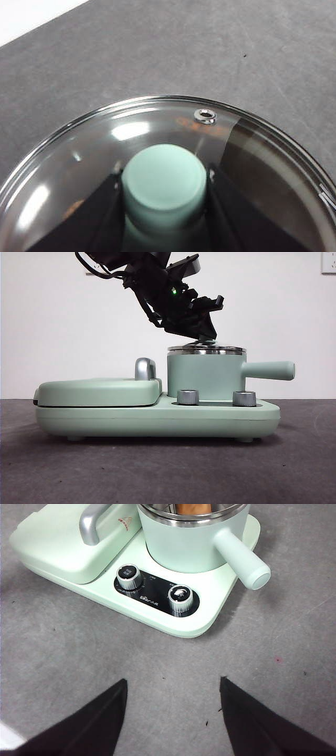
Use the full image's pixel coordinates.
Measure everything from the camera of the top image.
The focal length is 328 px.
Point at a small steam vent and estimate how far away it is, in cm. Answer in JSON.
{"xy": [203, 115], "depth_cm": 18.8}
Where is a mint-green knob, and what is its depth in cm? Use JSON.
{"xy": [165, 181], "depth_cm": 10.9}
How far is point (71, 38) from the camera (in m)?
0.486
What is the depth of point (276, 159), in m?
0.174
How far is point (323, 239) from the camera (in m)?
0.147
